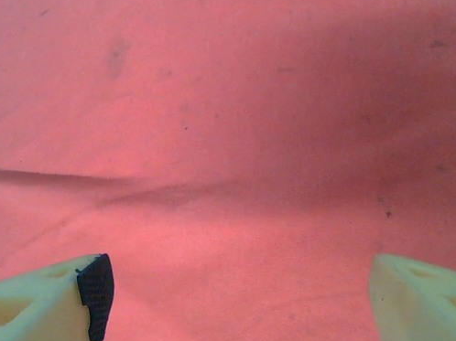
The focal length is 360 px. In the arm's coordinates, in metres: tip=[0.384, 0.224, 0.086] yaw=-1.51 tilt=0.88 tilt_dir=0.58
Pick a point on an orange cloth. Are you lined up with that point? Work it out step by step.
Orange cloth: at (241, 104)
Where the gripper would land if lowered vertically: (327, 259)
Offset right in the image ~ -0.040 m
Offset up in the image ~ 0.079 m
Image right, in the arm's axes = (cos(yaw), sin(yaw)) = (cos(-1.51), sin(-1.51)) = (0.061, -0.998)
Image up, in the arm's axes = (-sin(yaw), cos(yaw)) = (0.998, 0.061)
Move = offset right * image right + offset up * image up = -0.040 * (0.061, -0.998) + 0.079 * (0.998, 0.061) = (0.076, 0.045) m
Goal = tip + move = (0.384, 0.224) + (0.076, 0.045) = (0.460, 0.269) m
Length of the move = sqrt(0.076**2 + 0.045**2) = 0.088 m
Lined up (within 0.02 m)? 0.088 >= 0.02, so no
